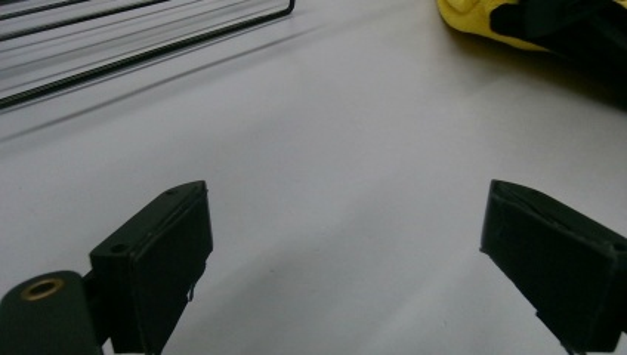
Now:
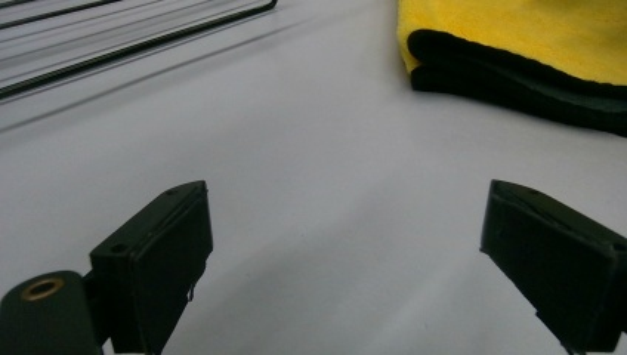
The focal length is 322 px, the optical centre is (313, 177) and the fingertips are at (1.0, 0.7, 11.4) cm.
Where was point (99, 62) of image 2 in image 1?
[113, 68]
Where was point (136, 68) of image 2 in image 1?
[150, 74]
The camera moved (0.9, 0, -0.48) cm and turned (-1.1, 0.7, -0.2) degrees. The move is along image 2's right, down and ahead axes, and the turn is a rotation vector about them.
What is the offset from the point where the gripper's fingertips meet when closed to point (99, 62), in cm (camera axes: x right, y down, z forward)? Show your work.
In image 1: (113, 68)
Lens distortion: small, but the parallax is too slight for a reliable depth
Depth ≈ 19.2 cm
Right of the camera = (x - centre x) × depth / focal length = (99 - 313) × 19.2 / 322 = -12.8 cm
Down from the camera = (y - centre y) × depth / focal length = (62 - 177) × 19.2 / 322 = -6.9 cm
From the fingertips = (right, down, depth) - fingertips = (-12.8, -6.9, 19.2) - (1.0, 0.7, 11.4) = (-13.8, -7.6, 7.8) cm
Between the fingers? no
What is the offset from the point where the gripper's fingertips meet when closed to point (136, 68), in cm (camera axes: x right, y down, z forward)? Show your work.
In image 1: (150, 74)
Lens distortion: small
Without the rotation = (150, 74) rotated by (1.1, -0.7, 0.2) degrees = (144, 66)
Shift in x = 144 - 136 = 8 px, too small to triangulate
Depth ≈ 19.2 cm
Right of the camera ≈ -10.7 cm
Down from the camera ≈ -6.6 cm
From the fingertips = (right, down, depth) - fingertips = (-10.7, -6.6, 19.2) - (1.0, 0.7, 11.4) = (-11.7, -7.3, 7.8) cm
Between the fingers? no
